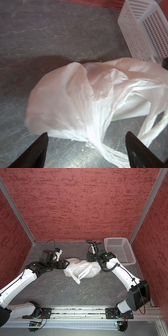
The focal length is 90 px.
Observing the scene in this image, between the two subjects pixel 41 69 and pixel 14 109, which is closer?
pixel 14 109

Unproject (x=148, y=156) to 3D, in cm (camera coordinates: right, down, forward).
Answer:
(4.3, 4.5, 6.2)

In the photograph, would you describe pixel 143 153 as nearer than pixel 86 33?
Yes

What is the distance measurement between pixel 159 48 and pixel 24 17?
25.91 inches

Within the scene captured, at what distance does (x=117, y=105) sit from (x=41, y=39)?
1.024 feet

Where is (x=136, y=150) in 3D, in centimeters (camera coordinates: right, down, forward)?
(4.1, 4.9, 7.3)

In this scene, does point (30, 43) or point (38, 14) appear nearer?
point (30, 43)

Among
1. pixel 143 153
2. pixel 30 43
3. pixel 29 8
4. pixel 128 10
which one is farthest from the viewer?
pixel 128 10

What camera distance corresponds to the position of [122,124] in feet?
1.156

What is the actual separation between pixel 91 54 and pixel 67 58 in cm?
10.3

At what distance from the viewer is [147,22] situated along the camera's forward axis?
543mm

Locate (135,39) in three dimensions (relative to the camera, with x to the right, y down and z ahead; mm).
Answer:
(228, -186, 411)

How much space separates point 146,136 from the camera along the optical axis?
0.194 meters

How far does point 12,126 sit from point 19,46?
0.696ft

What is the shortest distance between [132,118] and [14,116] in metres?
0.398

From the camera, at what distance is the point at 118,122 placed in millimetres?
348

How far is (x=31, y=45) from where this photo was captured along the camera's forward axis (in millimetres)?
309

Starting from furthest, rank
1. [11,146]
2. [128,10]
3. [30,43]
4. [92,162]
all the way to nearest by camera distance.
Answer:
1. [128,10]
2. [30,43]
3. [92,162]
4. [11,146]

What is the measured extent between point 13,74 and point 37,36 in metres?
0.144

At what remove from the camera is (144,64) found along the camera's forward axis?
10.10 inches

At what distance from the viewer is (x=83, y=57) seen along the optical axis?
36.9 cm

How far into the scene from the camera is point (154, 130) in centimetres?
19.6

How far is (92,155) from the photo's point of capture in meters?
0.286
